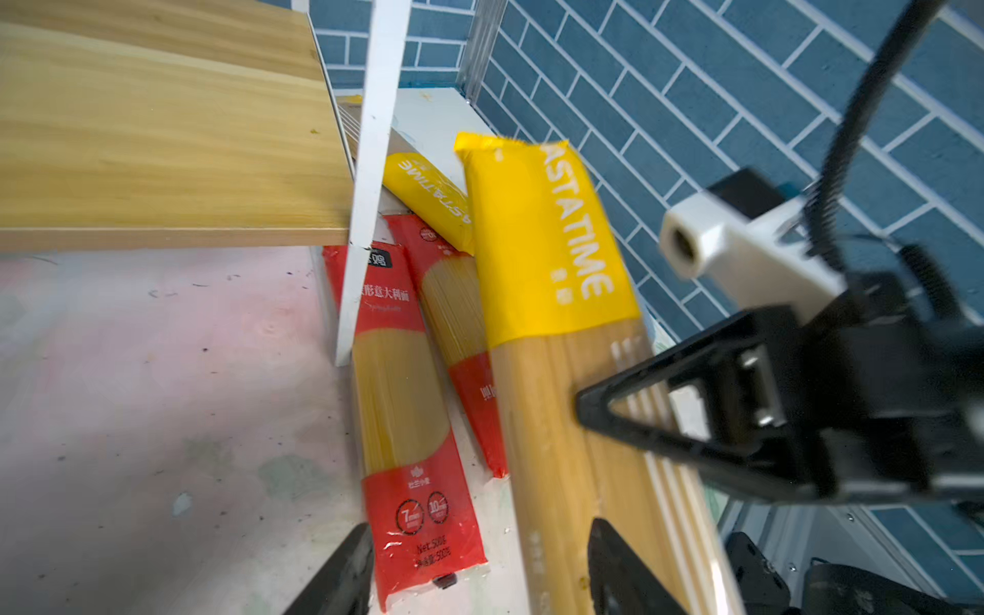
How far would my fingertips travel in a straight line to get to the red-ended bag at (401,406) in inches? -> 7.4
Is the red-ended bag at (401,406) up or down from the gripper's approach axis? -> down
